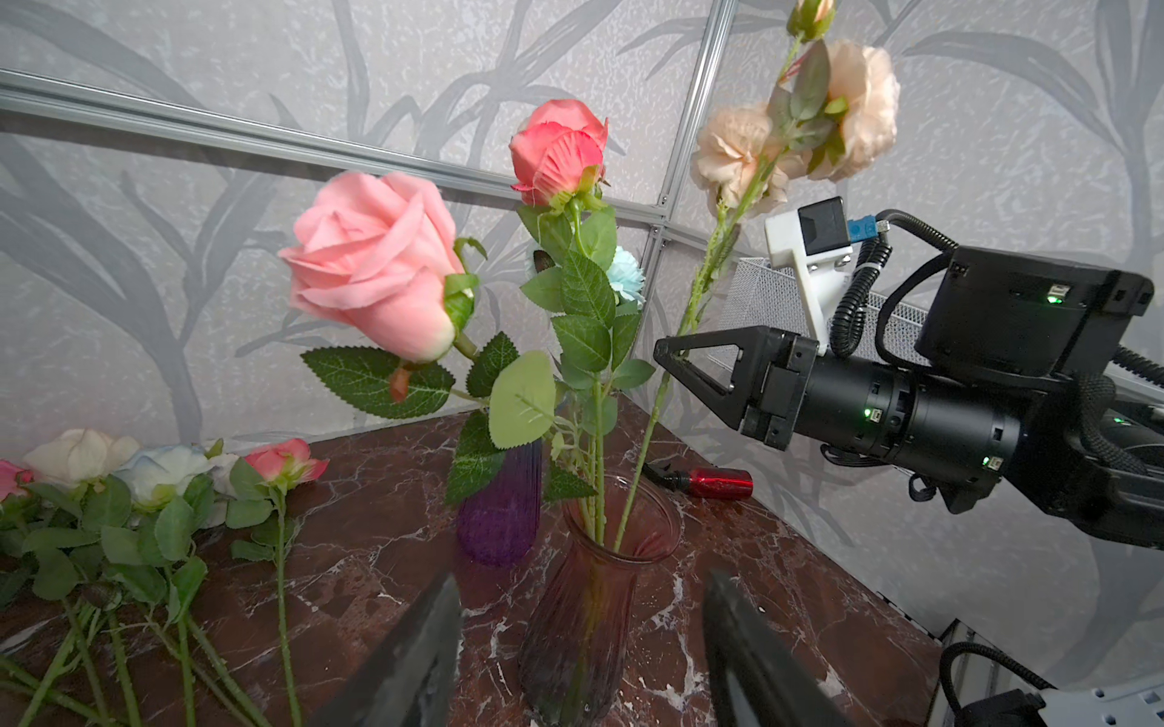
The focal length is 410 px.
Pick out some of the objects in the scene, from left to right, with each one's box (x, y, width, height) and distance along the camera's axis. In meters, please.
white artificial rose: [113, 445, 100, 66]; 0.402 m
white artificial rose: [208, 453, 31, 45]; 0.476 m
pink artificial rose: [244, 439, 85, 52]; 0.515 m
pink artificial rose: [279, 173, 185, 189]; 0.135 m
pink artificial rose: [509, 100, 99, 105]; 0.272 m
pink glass vase: [518, 477, 162, 250]; 0.348 m
light blue flower: [606, 246, 38, 59]; 0.321 m
red screwdriver: [643, 463, 110, 37]; 0.705 m
white artificial rose: [695, 107, 94, 101]; 0.241 m
white artificial rose: [809, 40, 91, 142]; 0.186 m

